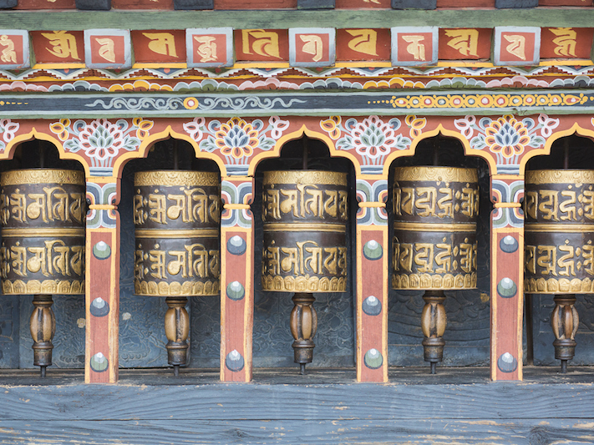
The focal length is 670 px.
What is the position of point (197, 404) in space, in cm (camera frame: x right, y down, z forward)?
(-39, 71, 264)

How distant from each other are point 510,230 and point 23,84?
79.2 inches

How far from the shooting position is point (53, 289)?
280 centimetres

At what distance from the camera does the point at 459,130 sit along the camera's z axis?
269 cm

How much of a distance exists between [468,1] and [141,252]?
1636 millimetres

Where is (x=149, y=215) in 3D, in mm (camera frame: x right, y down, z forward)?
(-603, -27, 2771)

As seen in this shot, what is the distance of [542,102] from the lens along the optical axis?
2660mm

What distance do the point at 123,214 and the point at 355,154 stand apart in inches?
48.9

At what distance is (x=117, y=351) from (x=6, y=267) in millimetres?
602

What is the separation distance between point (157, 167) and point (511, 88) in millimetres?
1668

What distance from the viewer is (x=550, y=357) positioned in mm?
3227

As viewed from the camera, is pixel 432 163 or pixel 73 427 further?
pixel 432 163

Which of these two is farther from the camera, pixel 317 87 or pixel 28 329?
pixel 28 329

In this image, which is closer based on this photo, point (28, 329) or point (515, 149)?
point (515, 149)

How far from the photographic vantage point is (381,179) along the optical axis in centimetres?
270

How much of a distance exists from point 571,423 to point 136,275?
184cm

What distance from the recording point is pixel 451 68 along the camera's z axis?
258cm

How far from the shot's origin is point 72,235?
284 cm

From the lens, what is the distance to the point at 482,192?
10.7 ft

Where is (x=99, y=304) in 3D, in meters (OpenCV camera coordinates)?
(-0.79, 0.33, 2.71)

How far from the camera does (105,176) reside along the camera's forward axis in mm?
2737
